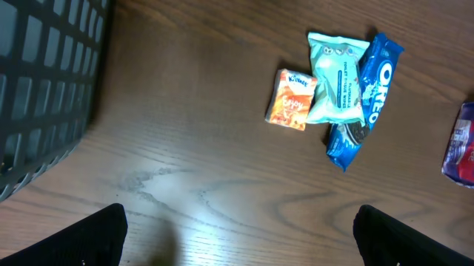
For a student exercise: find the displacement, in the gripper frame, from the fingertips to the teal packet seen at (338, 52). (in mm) 129 millimeters to the right, 31 millimeters up and 255 millimeters forward in the hand's frame.
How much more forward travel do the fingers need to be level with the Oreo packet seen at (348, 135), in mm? 229 millimeters.
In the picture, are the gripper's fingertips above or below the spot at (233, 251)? In the picture, the gripper's fingertips are above the spot at (233, 251).
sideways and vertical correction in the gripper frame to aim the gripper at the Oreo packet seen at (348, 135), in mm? The alignment correction needed for the Oreo packet seen at (348, 135) in gripper coordinates is 153 millimeters to the right and 77 millimeters down.
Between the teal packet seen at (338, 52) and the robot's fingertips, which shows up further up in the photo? The teal packet seen at (338, 52) is further up in the photo.
